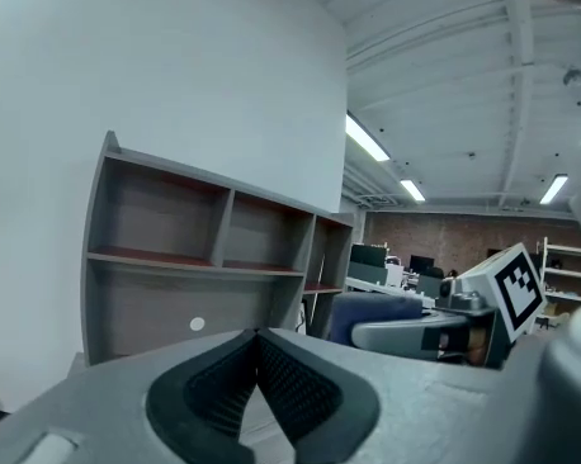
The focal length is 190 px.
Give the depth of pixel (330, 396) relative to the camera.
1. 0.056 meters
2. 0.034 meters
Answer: 1.
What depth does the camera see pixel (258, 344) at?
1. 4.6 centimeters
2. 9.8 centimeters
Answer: 2.
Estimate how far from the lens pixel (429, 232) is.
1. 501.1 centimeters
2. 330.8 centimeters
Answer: 1.
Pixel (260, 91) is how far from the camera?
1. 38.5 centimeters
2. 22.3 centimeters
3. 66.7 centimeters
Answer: 3.
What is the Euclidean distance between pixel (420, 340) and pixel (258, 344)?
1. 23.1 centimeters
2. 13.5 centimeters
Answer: 2.
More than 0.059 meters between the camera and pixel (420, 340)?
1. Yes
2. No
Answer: 1.
